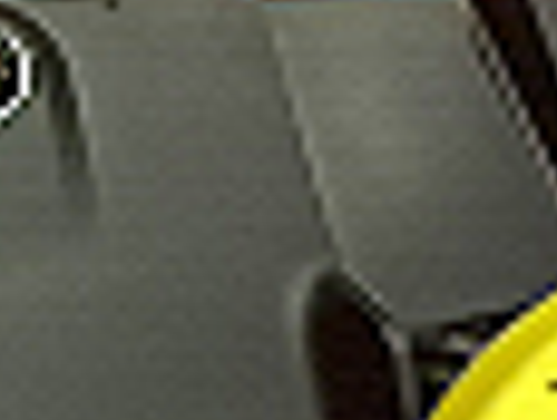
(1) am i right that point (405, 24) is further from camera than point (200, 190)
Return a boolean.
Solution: true
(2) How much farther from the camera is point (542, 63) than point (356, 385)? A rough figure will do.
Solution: Just about 17 cm.
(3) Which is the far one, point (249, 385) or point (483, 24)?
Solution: Point (483, 24) is deeper.
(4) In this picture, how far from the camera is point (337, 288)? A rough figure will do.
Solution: It's 47 cm away.
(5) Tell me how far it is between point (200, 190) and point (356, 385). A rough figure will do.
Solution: Just about 13 cm.
